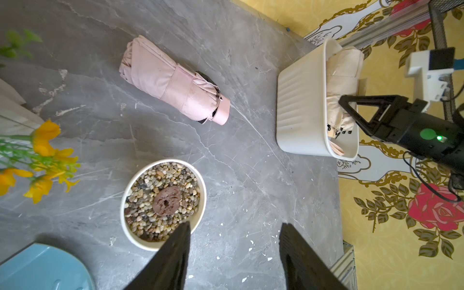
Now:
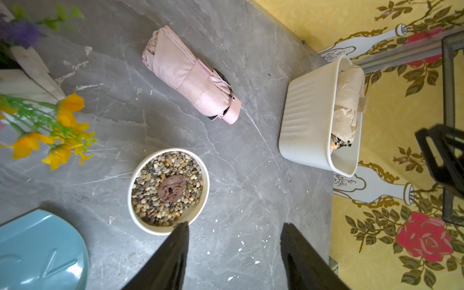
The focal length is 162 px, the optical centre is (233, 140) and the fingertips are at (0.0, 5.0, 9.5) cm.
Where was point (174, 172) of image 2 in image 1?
[167, 183]
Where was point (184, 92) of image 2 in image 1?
[169, 100]
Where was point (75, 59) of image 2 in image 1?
[51, 84]
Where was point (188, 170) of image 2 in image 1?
[182, 180]
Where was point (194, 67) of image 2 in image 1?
[175, 73]
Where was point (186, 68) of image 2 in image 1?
[167, 75]
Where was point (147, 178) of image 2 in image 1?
[139, 195]
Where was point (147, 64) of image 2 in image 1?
[125, 78]
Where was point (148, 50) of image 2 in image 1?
[124, 63]
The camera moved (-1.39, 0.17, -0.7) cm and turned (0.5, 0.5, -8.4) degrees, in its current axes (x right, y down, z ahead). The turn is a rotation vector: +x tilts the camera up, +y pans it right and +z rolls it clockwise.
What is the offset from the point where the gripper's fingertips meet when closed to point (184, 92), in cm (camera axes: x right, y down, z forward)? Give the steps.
In image 1: (169, 100)
Lens distortion: small, but non-square pixels can throw off triangulation
Depth by eye ≈ 24.6 cm
Right of the camera ≈ -7.3 cm
Down from the camera ≈ -6.8 cm
From the fingertips = (right, down, depth) - fingertips = (-7.3, -6.8, 24.6) - (0.0, 5.0, 9.5) = (-7.3, -11.8, 15.1) cm
Between the fingers? no
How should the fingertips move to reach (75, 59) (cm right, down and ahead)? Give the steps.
In image 1: (51, 84)
Lens distortion: small, but non-square pixels can throw off triangulation
Depth by eye ≈ 20.1 cm
Right of the camera ≈ -19.7 cm
Down from the camera ≈ -9.5 cm
From the fingertips = (right, down, depth) - fingertips = (-19.7, -9.5, 20.1) - (0.0, 5.0, 9.5) = (-19.7, -14.5, 10.6) cm
Between the fingers? no
